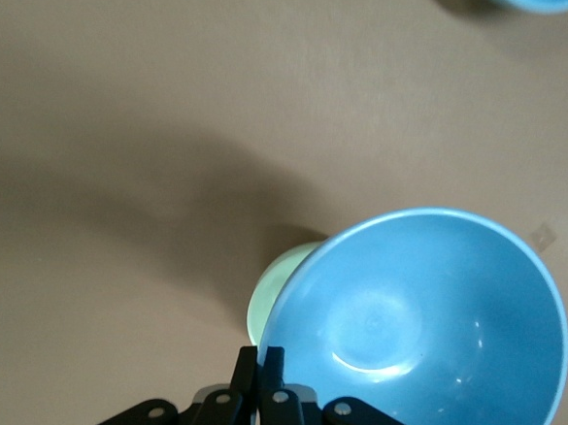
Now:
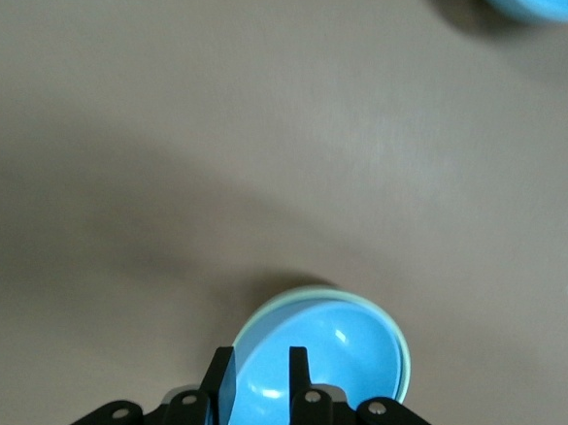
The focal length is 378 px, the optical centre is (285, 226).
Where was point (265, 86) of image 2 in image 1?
[276, 65]
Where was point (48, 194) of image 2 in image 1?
[83, 164]
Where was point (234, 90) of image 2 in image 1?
[248, 69]
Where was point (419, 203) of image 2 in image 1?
[408, 168]
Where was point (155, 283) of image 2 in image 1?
[181, 240]
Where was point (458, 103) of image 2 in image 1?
[445, 80]
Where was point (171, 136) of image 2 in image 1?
[192, 110]
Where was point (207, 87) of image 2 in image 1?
[224, 66]
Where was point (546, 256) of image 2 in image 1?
[512, 212]
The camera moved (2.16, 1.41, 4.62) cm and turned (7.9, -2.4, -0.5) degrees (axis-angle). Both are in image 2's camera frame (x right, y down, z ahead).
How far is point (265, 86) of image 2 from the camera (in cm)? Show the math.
Match in image 1: (276, 65)
Lens distortion: small
Corrected for the turn = (276, 65) rotated by (-7.9, 2.4, 0.5) degrees = (293, 124)
Disparity in y = 124 - 86 = 38 px
Pixels from centre = 124 - 226 = -102 px
Depth = (focal length × move down - pixels from centre × move ahead) / disparity = (378 × 1.41 - (-102) × 4.62) / 38 = (532.98 - (-471.24)) / 38 = 1004.22 / 38 = 26.4 cm
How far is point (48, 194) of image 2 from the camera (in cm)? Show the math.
Match in image 1: (83, 164)
Lens distortion: small
Corrected for the turn = (83, 164) rotated by (-7.9, 2.4, 0.5) degrees = (106, 216)
Disparity in x = 106 - 48 = 58 px
Pixels from centre = 106 - 285 = -179 px
Depth = (focal length × move right - pixels from centre × move ahead) / disparity = (378 × 2.16 - (-179) × 4.62) / 58 = (816.48 - (-826.98)) / 58 = 1643.46 / 58 = 28.3 cm
